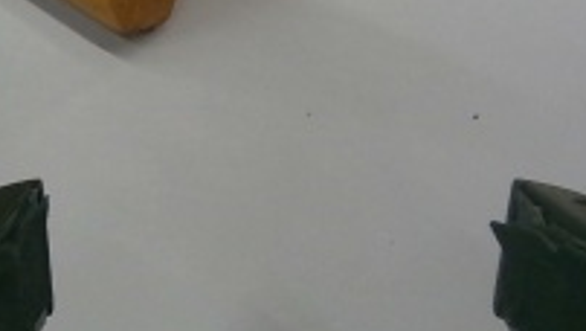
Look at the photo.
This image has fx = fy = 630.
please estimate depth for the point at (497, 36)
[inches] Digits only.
8.6
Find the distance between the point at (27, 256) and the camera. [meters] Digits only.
0.082
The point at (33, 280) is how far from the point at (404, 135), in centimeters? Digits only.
12.9
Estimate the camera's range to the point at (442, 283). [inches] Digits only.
6.3
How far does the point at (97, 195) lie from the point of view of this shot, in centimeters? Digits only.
16.8
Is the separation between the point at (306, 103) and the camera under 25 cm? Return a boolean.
true
